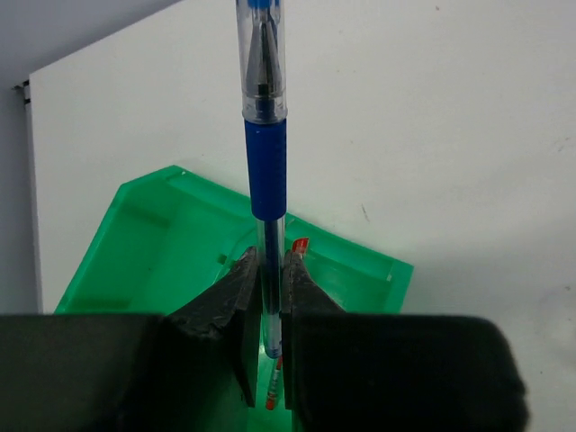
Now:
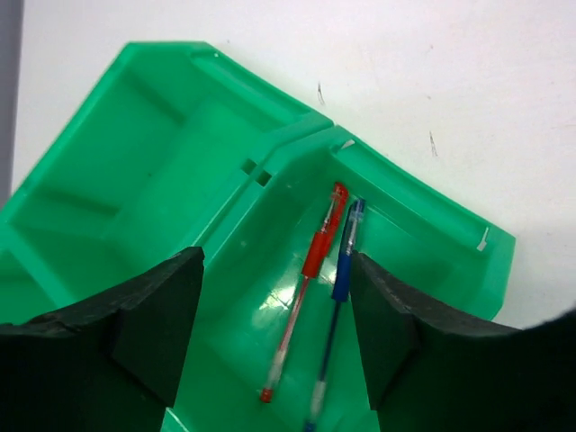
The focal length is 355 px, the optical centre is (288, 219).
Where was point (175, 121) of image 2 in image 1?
[162, 225]
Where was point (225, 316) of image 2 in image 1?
hidden
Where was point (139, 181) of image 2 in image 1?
[143, 276]
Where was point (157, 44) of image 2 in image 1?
[142, 179]
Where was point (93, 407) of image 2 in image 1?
on the gripper
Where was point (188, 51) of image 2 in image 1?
[165, 177]
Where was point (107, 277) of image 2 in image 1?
hidden
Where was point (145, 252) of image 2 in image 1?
hidden
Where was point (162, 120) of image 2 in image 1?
[153, 227]
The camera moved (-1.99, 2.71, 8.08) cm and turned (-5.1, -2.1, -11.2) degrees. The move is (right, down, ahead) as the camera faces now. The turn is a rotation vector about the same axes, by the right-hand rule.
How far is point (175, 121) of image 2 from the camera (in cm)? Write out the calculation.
Match in image 1: (162, 225)
Lens distortion: small
With the camera's turn undone = (162, 225) rotated by (5.1, 2.1, 11.2) degrees = (180, 170)
Parallax in y = 170 − 121 = 49 px
Pixels from centre = 170 − 219 = -49 px
Depth = (focal length × move down − pixels from centre × move ahead) ÷ parallax = (355 × 2.71 − (-49) × 8.08) ÷ 49 = (962.05 − (-395.92)) ÷ 49 = 1357.97 ÷ 49 = 27.7 cm
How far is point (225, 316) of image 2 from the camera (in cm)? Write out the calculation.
Match in image 1: hidden, so can't triangulate
Depth ≈ 23.8 cm
